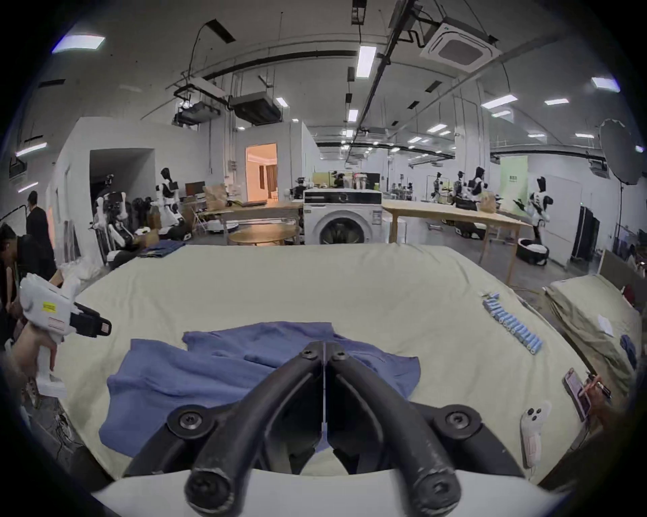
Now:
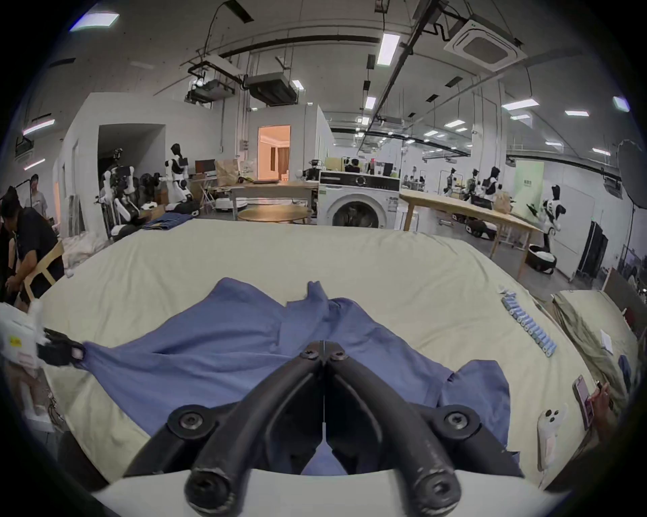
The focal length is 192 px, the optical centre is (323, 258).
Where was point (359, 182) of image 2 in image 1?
[341, 199]
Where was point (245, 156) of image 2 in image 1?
[234, 176]
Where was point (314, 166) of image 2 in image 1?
[301, 183]
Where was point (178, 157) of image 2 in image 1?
[168, 181]
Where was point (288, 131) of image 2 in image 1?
[274, 148]
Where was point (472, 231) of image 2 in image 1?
[462, 233]
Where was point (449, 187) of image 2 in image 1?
[436, 191]
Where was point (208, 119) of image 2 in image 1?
[195, 141]
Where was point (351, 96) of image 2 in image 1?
[334, 110]
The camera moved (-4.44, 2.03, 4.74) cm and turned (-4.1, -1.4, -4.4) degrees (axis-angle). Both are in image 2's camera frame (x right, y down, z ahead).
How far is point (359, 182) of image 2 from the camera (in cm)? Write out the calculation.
In image 1: (341, 199)
Lens distortion: small
Without the rotation = (341, 199) rotated by (4.1, 1.4, 4.4) degrees = (351, 185)
Parallax in x = 351 - 359 = -8 px, too small to triangulate
Depth by eye ≈ 124.7 cm
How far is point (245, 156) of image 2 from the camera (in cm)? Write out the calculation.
In image 1: (234, 176)
Lens distortion: too large to triangulate
Depth by eye ≈ 543.3 cm
